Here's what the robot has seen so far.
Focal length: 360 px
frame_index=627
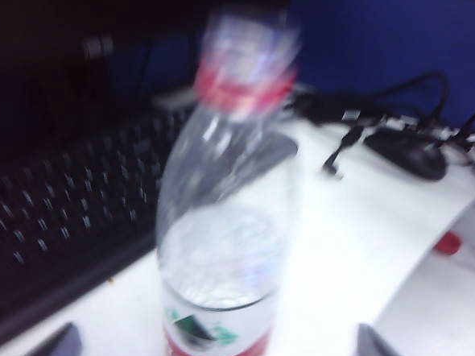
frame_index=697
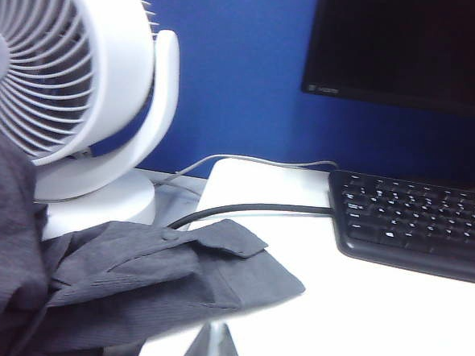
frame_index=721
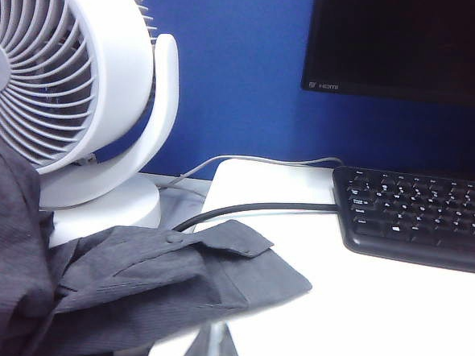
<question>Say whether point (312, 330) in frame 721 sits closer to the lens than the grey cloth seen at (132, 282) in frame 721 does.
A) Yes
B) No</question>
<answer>B</answer>
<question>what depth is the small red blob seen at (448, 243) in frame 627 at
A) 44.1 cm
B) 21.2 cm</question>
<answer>A</answer>
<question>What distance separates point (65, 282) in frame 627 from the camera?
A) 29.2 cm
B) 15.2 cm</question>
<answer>A</answer>
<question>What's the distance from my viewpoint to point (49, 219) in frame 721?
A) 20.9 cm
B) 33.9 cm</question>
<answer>B</answer>
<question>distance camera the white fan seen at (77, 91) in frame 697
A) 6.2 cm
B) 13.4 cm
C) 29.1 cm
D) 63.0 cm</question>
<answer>C</answer>
